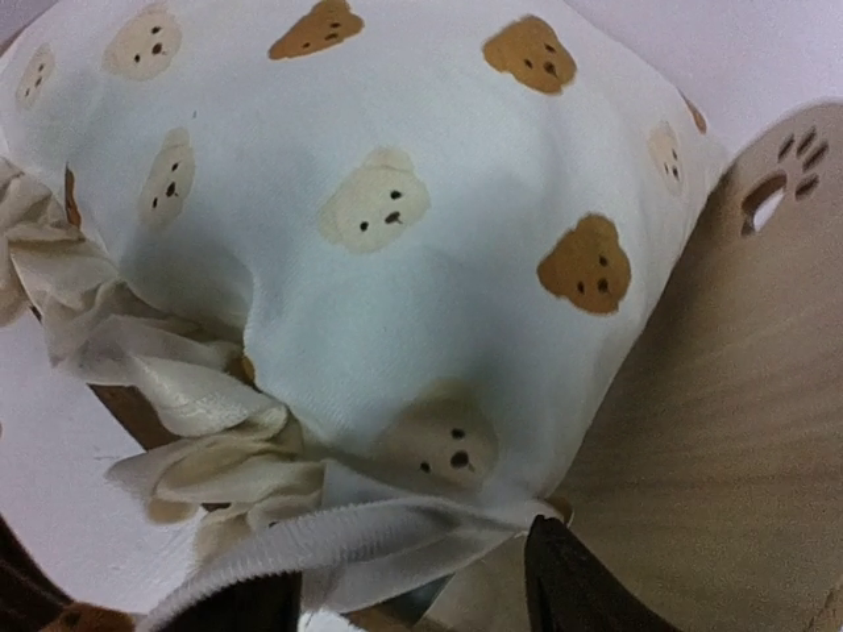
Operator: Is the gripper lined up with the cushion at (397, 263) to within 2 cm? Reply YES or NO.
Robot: NO
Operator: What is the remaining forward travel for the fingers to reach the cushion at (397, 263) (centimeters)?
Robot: 7.1 cm
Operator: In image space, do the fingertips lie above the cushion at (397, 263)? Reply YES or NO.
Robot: NO
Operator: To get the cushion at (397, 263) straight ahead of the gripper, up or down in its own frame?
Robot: up
